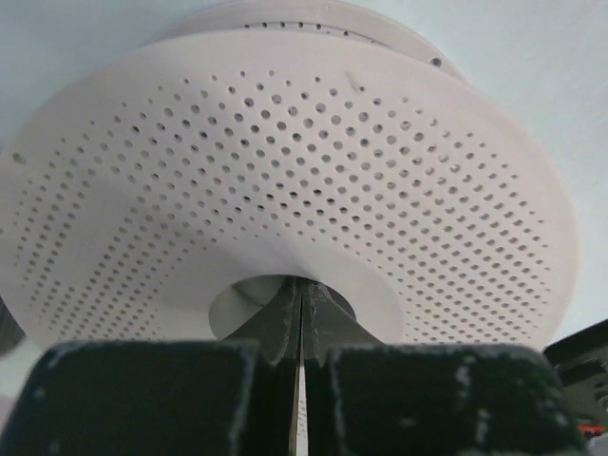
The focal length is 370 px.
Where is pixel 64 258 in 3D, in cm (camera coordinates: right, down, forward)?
(-8.8, 1.2, 13.3)

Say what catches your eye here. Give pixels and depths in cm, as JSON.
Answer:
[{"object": "round white dotted plastic spool", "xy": [284, 171], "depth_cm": 11.2}]

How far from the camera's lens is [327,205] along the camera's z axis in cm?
11.7

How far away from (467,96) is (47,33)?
0.150 metres

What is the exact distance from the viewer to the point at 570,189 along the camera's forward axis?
169mm

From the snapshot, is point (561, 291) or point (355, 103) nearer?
point (355, 103)

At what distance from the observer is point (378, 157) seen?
109mm

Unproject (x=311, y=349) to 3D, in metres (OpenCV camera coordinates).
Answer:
(0.001, 0.024, 0.072)

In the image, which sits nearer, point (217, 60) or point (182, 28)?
point (217, 60)

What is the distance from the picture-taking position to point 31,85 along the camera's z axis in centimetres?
14.9

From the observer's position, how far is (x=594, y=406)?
0.926 ft

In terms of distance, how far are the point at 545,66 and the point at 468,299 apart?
9.2 centimetres

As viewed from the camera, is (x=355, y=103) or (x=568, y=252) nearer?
(x=355, y=103)

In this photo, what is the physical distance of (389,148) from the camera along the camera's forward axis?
0.107m

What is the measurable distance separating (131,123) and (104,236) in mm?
44

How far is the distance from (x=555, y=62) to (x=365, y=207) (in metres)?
0.094

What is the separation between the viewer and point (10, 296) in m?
0.144

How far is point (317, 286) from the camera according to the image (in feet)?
0.403
